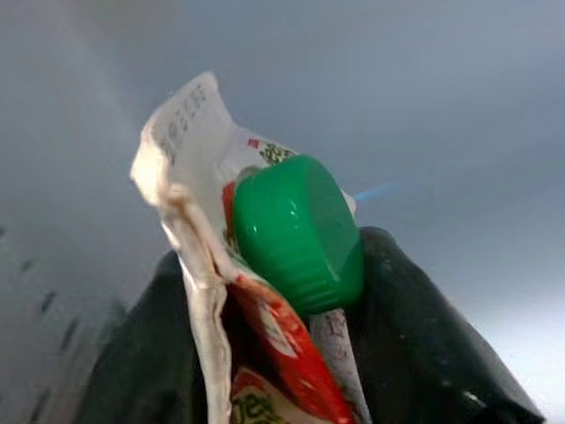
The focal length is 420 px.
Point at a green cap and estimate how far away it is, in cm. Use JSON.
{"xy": [297, 238], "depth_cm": 6.8}
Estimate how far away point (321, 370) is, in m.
0.07
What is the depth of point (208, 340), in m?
0.06
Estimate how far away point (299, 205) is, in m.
0.07
